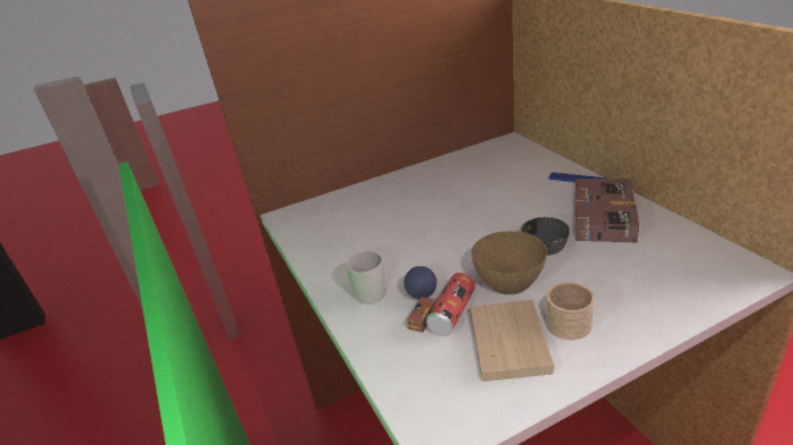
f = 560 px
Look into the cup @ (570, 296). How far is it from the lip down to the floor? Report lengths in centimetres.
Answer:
6.3
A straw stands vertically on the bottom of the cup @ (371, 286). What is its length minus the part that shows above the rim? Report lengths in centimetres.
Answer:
8.2
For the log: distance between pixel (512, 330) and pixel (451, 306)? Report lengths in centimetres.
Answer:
11.8
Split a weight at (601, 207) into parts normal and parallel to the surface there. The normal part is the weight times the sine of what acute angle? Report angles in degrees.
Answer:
90
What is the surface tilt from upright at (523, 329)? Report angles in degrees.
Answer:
90
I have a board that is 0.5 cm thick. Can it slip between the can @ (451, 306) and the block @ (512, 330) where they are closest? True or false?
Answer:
true
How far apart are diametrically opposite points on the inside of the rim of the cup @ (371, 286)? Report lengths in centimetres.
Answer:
6.9
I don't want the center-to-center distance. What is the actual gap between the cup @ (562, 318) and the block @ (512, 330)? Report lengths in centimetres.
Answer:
1.4
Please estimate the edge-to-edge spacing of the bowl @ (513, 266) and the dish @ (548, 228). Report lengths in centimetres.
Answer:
3.7
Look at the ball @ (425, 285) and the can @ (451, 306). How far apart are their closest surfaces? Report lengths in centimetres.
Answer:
2.0
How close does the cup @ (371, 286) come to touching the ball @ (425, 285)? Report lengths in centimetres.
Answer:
4.0
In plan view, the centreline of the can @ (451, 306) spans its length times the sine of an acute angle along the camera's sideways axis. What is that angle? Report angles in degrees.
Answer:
30
